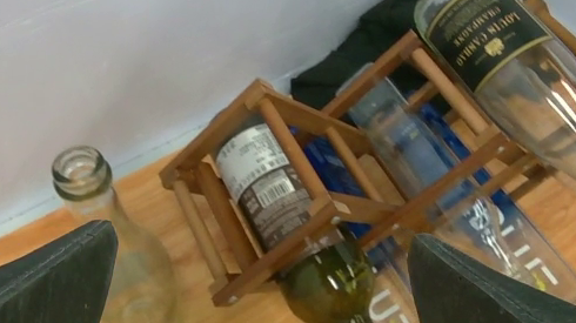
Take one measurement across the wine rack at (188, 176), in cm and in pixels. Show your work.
True size ≈ 25.6 cm
Edges: (183, 214), (478, 106)
Apparent size = √((478 − 183)² + (214 − 106)²) = 314 px
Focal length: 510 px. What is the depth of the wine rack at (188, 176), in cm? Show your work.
Distance from the camera = focal length × true size ÷ apparent size = 510 × 25.6 ÷ 314 = 41.6 cm
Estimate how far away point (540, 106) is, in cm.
40.8
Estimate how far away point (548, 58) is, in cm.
40.9
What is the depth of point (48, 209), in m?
0.597
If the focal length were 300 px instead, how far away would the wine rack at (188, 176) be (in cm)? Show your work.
Distance from the camera = focal length × true size ÷ apparent size = 300 × 25.6 ÷ 314 = 24.5 cm
